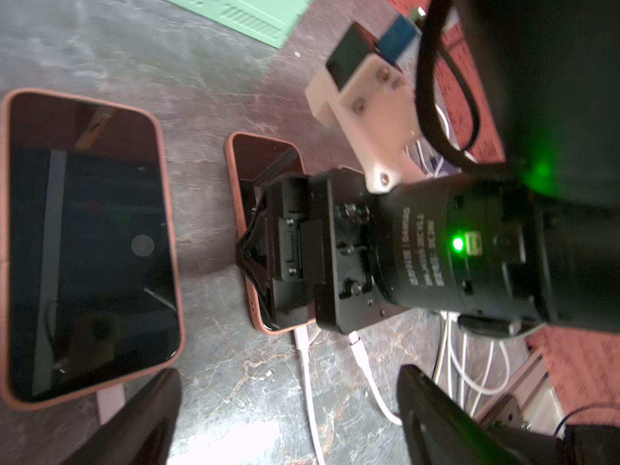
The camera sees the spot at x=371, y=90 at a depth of 5.7 inches.
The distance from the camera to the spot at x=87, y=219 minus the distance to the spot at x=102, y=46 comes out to -1.5 inches.
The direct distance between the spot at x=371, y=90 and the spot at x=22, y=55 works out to 7.9 inches.
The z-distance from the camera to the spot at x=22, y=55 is 5.4 inches.
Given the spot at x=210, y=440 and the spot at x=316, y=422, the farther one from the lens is the spot at x=316, y=422.
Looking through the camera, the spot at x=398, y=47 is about 5.5 inches away.
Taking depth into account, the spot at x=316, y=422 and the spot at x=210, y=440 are 3.2 inches apart.
